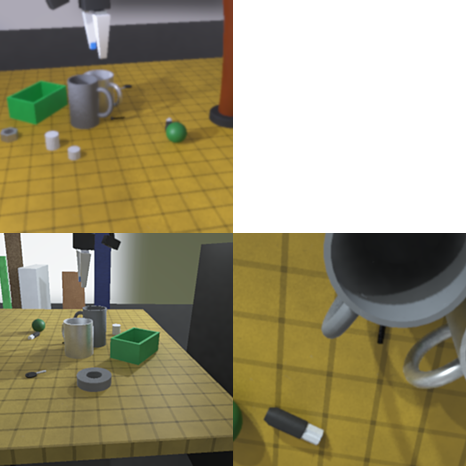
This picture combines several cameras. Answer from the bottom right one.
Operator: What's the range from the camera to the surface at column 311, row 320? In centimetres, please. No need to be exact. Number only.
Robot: 29
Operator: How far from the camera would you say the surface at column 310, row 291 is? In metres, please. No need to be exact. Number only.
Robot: 0.28
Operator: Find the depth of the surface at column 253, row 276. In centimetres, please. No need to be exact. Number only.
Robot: 28
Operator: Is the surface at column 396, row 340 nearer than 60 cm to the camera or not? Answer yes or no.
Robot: Yes.
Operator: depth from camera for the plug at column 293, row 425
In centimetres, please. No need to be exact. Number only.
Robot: 32
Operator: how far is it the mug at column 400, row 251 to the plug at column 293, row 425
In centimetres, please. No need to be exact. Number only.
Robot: 17
